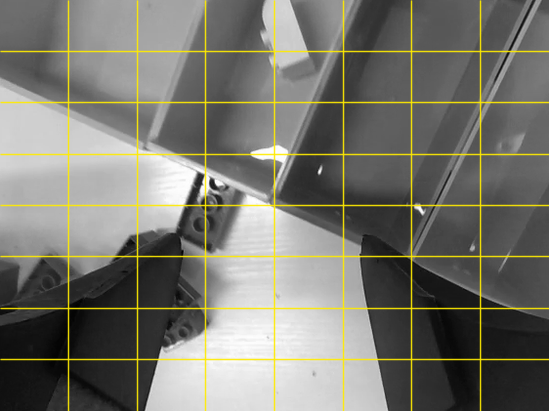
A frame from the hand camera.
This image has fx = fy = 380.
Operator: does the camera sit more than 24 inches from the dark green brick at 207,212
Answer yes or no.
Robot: no
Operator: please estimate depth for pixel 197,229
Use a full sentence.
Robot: The estimated depth of pixel 197,229 from the camera is 10.9 inches.
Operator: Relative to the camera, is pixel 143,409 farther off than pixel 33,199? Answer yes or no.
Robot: no
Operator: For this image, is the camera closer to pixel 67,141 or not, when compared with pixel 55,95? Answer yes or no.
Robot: no
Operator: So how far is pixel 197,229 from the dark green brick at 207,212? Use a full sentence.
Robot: The straight-line distance between pixel 197,229 and the dark green brick at 207,212 is 0.6 inches.
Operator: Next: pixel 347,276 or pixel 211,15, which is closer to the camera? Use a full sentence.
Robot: Checking pixel 347,276 against pixel 211,15, the one with less depth is pixel 211,15.
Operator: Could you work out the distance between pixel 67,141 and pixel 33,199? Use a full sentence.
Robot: The estimated distance from pixel 33,199 to pixel 67,141 is 2.3 inches.
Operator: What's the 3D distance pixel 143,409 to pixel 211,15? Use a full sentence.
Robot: The direct distance between pixel 143,409 and pixel 211,15 works out to 7.3 inches.
